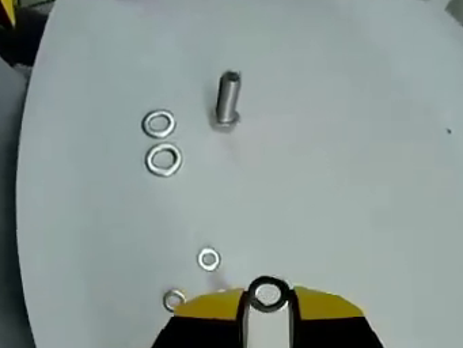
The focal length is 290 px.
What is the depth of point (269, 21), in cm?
44.1
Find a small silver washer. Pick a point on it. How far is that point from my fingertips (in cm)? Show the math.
Where the fingertips would meet: pixel (282, 279), depth ≈ 12.8 cm
Small silver washer: pixel (164, 147), depth ≈ 27.9 cm
Ahead = object depth − fingertip depth = 27.9 − 12.8 = 15.1 cm
Right of the fingertips ≈ -10.6 cm
Down from the fingertips ≈ -7.0 cm
Straight-line distance = √(ahead² + right² + down²) = √(15.1² + (-10.6)² + (-7.0)²) = 19.7 cm
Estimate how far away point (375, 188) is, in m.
0.32
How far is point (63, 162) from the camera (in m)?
0.25
